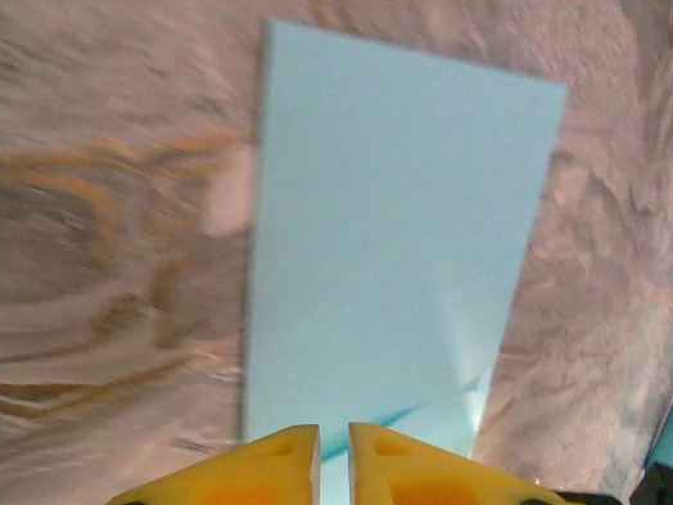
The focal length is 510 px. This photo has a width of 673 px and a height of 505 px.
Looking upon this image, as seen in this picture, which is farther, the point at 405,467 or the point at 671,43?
the point at 671,43

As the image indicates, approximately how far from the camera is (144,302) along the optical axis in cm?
9.2

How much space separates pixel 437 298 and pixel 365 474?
0.09 m

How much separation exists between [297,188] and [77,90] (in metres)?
0.04

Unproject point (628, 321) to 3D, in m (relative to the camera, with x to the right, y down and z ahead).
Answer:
(0.155, 0.037, 0.269)

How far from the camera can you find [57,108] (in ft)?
0.24

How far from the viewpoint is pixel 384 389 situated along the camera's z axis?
14.6 cm

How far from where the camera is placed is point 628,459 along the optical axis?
0.35 m

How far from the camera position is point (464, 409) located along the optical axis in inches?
7.06

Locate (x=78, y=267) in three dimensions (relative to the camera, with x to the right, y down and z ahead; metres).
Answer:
(-0.043, 0.003, 0.082)

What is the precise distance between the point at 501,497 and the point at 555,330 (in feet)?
0.54

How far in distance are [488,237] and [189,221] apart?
0.327ft

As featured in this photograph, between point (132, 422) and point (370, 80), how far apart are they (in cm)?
8.7

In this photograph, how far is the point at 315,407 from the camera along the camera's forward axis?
129mm

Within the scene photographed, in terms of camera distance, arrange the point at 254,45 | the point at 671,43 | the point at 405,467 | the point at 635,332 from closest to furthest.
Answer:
the point at 405,467 < the point at 254,45 < the point at 671,43 < the point at 635,332

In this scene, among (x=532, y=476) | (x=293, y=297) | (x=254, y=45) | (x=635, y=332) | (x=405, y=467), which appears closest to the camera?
(x=405, y=467)

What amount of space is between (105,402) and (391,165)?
8.1 cm

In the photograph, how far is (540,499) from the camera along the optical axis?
0.208 feet

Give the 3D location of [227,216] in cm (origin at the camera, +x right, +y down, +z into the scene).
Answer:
(-2.1, -0.7, 9.8)

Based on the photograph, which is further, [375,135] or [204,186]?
[375,135]

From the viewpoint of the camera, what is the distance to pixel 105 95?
7.8 centimetres

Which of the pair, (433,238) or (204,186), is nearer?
(204,186)

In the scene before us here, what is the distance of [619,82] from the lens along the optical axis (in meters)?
0.19
